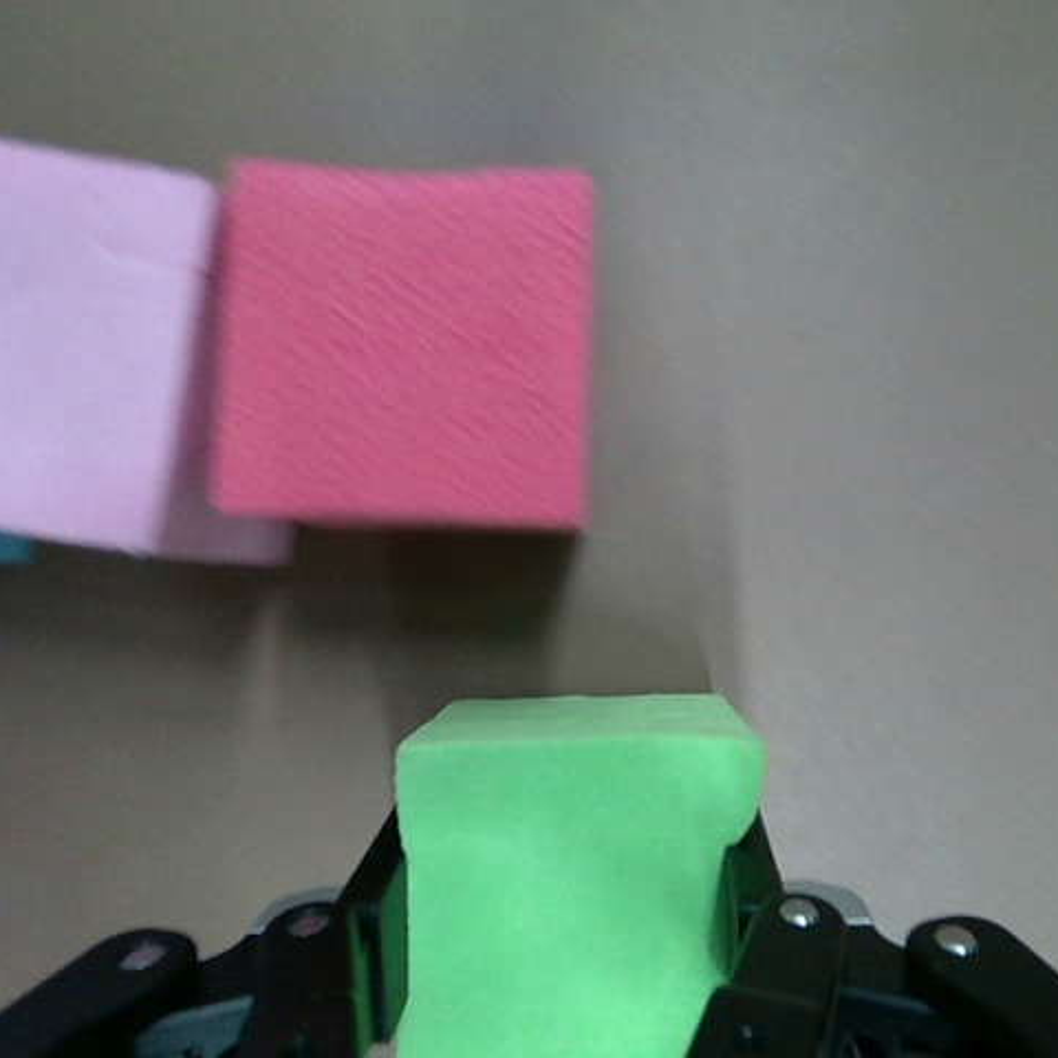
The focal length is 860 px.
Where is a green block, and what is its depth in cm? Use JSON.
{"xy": [571, 825], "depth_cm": 13.4}
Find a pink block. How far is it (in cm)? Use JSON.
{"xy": [404, 314], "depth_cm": 13.9}
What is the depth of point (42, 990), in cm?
10.1
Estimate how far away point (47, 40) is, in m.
0.202
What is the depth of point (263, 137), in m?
0.202
